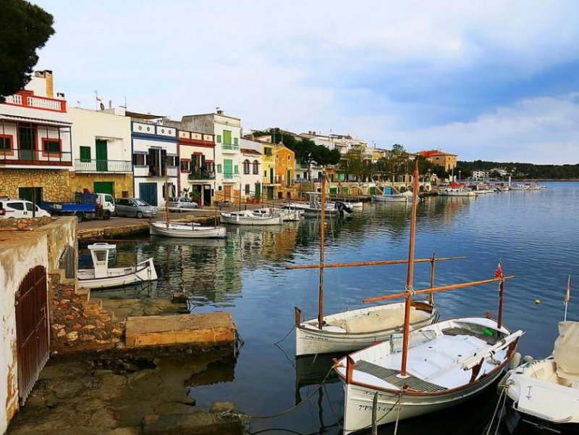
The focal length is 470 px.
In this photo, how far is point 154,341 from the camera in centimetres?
1345

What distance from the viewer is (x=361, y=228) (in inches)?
1960

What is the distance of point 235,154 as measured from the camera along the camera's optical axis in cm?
6122

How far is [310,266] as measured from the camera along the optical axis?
15375 mm

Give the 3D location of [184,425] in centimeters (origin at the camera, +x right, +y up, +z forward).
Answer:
(-212, -421, 950)

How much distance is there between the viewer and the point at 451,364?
40.5ft

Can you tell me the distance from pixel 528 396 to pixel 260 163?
59.8 m

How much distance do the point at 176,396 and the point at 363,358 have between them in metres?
4.80

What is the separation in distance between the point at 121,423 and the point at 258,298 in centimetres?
1236

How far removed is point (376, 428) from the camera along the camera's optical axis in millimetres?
10500

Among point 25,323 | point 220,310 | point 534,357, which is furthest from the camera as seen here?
point 220,310

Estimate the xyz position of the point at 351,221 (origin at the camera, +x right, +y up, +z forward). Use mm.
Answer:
(7465, -480, 56469)

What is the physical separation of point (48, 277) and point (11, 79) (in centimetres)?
830

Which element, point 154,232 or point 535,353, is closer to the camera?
point 535,353

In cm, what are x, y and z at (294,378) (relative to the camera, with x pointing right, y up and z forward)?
(14, -472, 1379)

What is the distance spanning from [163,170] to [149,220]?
1155cm

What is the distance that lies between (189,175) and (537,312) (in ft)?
133

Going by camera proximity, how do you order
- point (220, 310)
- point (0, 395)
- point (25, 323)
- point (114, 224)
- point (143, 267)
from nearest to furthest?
point (0, 395)
point (25, 323)
point (220, 310)
point (143, 267)
point (114, 224)

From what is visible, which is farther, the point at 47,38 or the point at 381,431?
the point at 47,38

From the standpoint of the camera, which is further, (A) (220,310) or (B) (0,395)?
(A) (220,310)

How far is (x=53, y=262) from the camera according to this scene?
13641 mm

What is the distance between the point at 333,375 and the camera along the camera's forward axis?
1429 cm

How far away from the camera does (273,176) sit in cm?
7269
